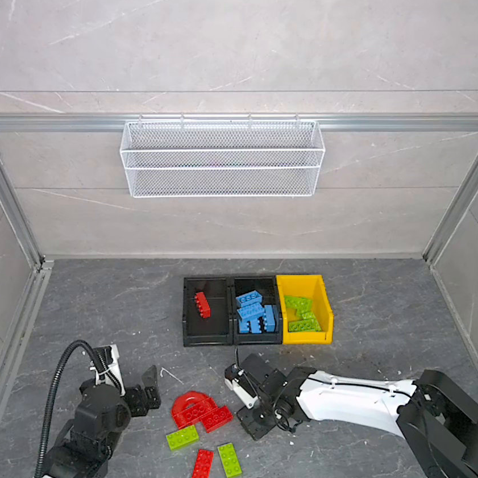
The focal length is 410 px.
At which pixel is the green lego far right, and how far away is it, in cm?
(299, 306), 109.4 cm
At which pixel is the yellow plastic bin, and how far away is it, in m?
(306, 308), 1.106 m
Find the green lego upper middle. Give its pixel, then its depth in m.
(306, 322), 1.055 m
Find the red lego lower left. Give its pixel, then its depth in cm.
(203, 465), 83.7 cm
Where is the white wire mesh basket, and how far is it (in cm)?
(152, 166), 95.6 cm
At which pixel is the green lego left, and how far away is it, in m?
(184, 437), 0.873 m
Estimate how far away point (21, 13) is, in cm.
77.9
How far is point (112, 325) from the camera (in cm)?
107.9
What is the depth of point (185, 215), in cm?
116.3
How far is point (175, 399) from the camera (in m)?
0.94
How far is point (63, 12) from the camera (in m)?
0.78
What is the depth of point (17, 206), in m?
1.11
